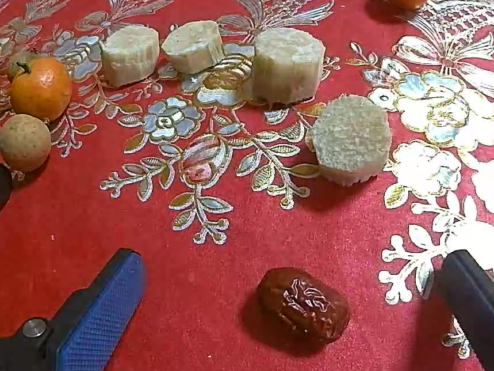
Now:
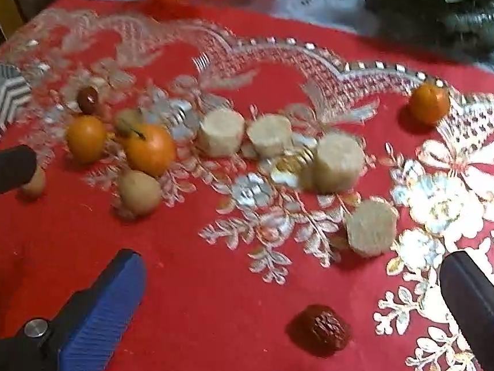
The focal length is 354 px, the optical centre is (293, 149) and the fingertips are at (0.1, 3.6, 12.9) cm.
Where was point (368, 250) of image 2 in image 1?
[351, 170]
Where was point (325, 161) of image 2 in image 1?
[269, 56]
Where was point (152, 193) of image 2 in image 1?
[36, 138]
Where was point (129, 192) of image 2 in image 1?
[7, 139]
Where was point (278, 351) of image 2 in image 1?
[227, 354]
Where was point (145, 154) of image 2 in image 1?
[30, 89]
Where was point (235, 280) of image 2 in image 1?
[151, 247]
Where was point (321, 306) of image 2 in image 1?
[290, 270]
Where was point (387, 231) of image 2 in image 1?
[377, 136]
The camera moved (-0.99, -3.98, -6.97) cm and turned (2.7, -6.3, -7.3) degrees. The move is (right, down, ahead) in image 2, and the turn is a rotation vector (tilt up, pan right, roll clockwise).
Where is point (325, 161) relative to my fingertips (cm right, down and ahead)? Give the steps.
Same point in image 1: (269, 56)
Lens distortion: small
Corrected for the turn = (269, 56) rotated by (-2.7, 6.3, 7.3) degrees = (319, 74)
Shift in y = 74 - 161 = -87 px
Pixels from centre = 74 - 149 = -75 px
Depth = (focal length · move down - pixels from centre · move ahead) / shift = (354 · (-3.98) - (-75) · (-6.97)) / (-87) = (-1408.92 - 522.75) / (-87) = -1931.67 / (-87) = 22.2 cm
Right of the camera = (x - centre x) · depth / focal length = (325 - 293) · 22.2 / 354 = 2.0 cm
Down from the camera = (y - centre y) · depth / focal length = (161 - 149) · 22.2 / 354 = 0.8 cm
Offset = (right, down, depth) - fingertips = (2.0, 0.8, 22.2) - (0.1, 3.6, 12.9) = (1.9, -2.8, 9.3) cm
Would closing now pinch that exact spot? no
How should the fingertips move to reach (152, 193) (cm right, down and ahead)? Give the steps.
Same point in image 1: (36, 138)
Lens distortion: too large to triangulate
Estimated depth ≈ 20.8 cm
Right of the camera ≈ -8.8 cm
Down from the camera ≈ 2.8 cm
Offset = (right, down, depth) - fingertips = (-8.8, 2.8, 20.8) - (0.1, 3.6, 12.9) = (-8.9, -0.8, 7.9) cm
Would closing now pinch that exact spot? no
